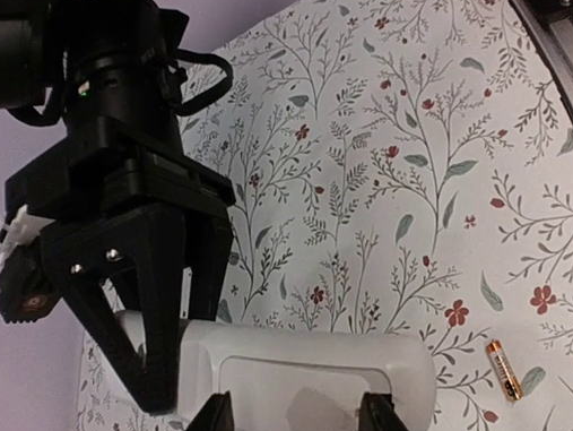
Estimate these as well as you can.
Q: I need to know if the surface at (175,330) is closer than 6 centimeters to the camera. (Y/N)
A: N
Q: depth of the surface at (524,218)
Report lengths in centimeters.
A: approximately 24.1 centimeters
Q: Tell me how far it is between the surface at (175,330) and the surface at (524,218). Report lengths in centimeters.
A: approximately 24.1 centimeters
